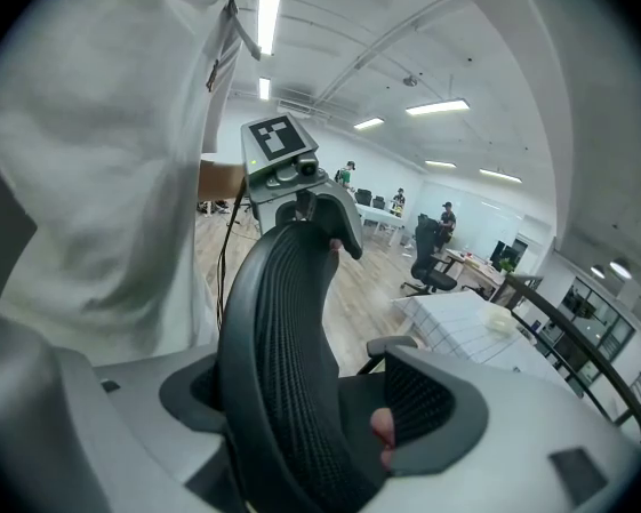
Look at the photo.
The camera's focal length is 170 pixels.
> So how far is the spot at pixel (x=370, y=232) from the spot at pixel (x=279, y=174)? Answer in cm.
496.5 cm
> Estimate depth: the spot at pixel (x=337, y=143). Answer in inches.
191.7 in
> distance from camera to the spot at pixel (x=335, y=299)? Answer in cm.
190.4 cm
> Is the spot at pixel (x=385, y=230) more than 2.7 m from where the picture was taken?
Yes
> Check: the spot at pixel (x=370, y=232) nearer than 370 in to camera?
Yes
